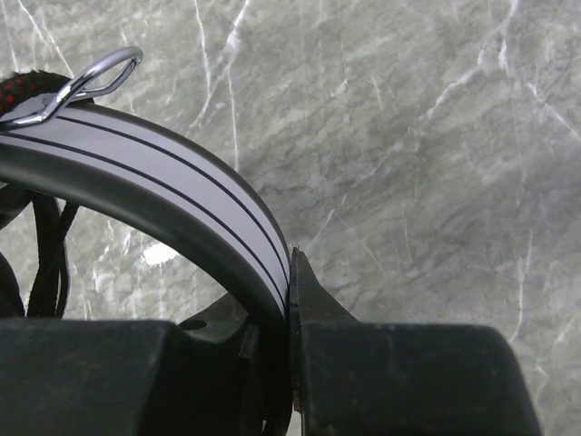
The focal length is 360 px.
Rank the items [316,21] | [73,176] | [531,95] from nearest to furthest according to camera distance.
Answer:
[73,176]
[531,95]
[316,21]

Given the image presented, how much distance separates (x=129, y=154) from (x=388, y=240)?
24.1 cm

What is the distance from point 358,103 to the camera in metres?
0.290

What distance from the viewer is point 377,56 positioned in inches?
11.23

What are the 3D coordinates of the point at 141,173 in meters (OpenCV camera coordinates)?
(-0.033, -0.009, 0.075)

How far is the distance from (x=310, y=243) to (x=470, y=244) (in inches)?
4.97

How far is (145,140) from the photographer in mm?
85

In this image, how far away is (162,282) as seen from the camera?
33.0cm

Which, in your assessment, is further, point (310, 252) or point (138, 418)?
point (310, 252)

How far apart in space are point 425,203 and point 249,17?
215 millimetres

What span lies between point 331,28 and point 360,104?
0.067m

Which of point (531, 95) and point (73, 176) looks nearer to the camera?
point (73, 176)

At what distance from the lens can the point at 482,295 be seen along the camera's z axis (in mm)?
277

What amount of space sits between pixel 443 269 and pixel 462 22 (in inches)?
7.56

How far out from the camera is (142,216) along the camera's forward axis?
7.1 centimetres

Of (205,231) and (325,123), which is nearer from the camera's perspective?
(205,231)

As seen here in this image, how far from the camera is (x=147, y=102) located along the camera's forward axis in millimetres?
325

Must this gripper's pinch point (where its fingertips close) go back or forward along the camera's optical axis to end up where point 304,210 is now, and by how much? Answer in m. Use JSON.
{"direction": "forward", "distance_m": 0.152}

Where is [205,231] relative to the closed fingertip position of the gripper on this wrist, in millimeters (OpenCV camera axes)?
(-14, -15, -73)

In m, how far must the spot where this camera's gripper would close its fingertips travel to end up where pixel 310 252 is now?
0.154

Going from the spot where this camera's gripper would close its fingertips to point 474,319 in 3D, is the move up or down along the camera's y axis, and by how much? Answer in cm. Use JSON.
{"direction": "down", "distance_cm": 6.3}

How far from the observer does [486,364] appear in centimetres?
3.1

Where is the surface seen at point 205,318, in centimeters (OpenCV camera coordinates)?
(-2.0, 2.3, 7.9)

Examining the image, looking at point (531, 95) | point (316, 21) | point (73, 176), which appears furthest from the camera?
point (316, 21)

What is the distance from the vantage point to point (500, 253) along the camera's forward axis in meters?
0.274

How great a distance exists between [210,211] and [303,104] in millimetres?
236

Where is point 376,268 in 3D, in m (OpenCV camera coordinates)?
(0.065, 0.043, 0.292)
